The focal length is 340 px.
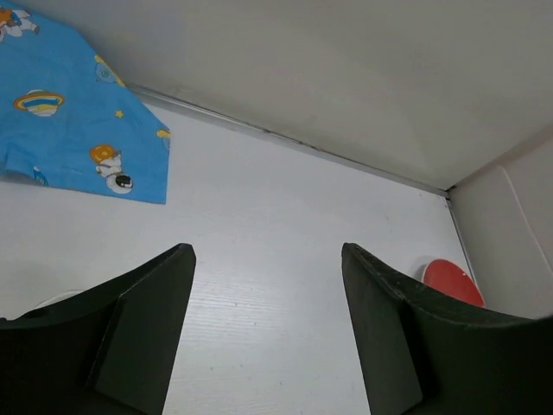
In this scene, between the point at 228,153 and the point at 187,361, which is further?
the point at 228,153

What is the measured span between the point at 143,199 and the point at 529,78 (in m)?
0.750

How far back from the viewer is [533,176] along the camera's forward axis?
0.823 m

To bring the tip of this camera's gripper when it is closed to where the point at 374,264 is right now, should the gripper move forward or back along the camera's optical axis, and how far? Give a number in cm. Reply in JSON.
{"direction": "back", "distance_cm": 3.7}

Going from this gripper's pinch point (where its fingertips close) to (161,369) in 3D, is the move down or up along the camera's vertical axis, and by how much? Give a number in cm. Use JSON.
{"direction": "down", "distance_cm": 3.5}

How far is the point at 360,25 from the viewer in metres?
0.529

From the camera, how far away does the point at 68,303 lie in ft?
0.270

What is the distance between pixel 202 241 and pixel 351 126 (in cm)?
41.6

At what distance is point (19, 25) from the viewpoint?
446 millimetres

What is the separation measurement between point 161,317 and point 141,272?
1.6cm

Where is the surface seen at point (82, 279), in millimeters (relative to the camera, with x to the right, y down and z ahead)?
(-242, 83, 412)

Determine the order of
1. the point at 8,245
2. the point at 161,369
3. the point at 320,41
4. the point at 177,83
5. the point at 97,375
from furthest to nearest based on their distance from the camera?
the point at 177,83 → the point at 320,41 → the point at 8,245 → the point at 161,369 → the point at 97,375

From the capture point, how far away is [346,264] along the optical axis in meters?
0.137

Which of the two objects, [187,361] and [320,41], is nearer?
[187,361]

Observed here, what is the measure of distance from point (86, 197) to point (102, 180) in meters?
0.034

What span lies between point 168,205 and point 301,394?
341 millimetres

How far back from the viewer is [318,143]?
2.532 feet

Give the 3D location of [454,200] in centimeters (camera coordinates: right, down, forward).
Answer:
(52.0, -3.6, 99.2)

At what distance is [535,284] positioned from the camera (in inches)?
30.71

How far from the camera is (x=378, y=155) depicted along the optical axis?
2.724ft

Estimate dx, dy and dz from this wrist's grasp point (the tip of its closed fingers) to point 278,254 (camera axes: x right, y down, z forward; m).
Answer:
(0.005, 0.055, 0.425)

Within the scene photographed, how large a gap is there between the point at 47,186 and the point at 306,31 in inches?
17.25

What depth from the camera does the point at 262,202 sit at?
0.608m

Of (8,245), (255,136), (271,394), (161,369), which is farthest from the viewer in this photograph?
(255,136)

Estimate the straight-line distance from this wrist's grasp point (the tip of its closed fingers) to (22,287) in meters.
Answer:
0.371

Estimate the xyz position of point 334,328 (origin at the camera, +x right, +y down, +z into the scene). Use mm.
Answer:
(94, 194, 565)

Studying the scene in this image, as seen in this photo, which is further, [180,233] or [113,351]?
[180,233]
